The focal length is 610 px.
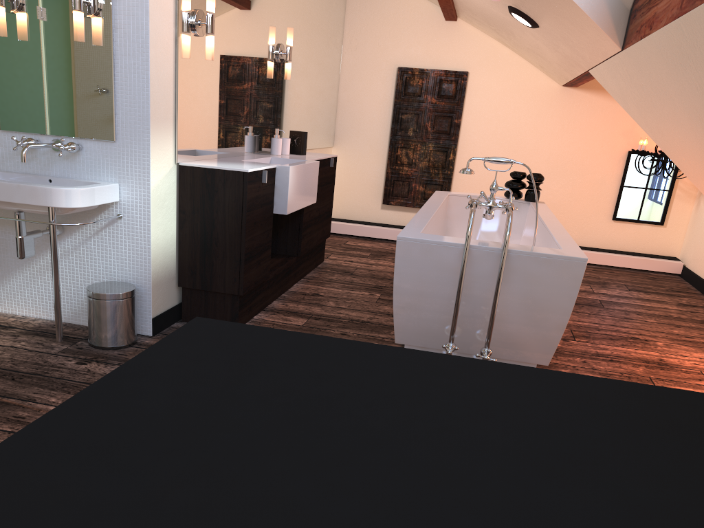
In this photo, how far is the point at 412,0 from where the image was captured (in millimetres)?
5604

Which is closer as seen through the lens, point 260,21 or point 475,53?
point 260,21

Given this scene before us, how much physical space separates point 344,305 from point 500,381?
115 inches

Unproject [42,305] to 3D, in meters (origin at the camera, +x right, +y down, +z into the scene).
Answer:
(-1.59, 0.09, 3.14)

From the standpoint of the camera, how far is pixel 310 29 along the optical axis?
478 cm

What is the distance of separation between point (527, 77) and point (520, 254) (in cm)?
359

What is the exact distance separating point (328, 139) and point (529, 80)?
6.30 ft

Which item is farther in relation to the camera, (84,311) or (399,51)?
(399,51)

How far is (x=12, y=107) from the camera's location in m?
2.84

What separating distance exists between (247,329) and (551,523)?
60 centimetres

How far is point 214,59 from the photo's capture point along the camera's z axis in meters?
3.24

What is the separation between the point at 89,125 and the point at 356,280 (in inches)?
85.0

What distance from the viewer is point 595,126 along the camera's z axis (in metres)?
5.52

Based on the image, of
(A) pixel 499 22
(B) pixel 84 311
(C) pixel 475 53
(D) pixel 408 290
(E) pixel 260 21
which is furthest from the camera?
(C) pixel 475 53

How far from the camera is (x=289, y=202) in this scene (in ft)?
11.2

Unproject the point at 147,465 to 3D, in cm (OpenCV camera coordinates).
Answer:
(-21, 18, 63)

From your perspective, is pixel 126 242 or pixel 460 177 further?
pixel 460 177

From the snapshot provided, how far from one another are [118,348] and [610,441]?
8.30 feet

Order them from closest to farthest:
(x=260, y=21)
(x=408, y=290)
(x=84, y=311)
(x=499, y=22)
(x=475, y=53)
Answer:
(x=408, y=290) < (x=84, y=311) < (x=260, y=21) < (x=499, y=22) < (x=475, y=53)

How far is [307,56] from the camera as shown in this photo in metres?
4.80

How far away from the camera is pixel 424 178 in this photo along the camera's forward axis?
5.90 metres

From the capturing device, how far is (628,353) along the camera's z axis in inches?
133

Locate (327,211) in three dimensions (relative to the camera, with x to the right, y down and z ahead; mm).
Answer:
(-187, -591, 4678)
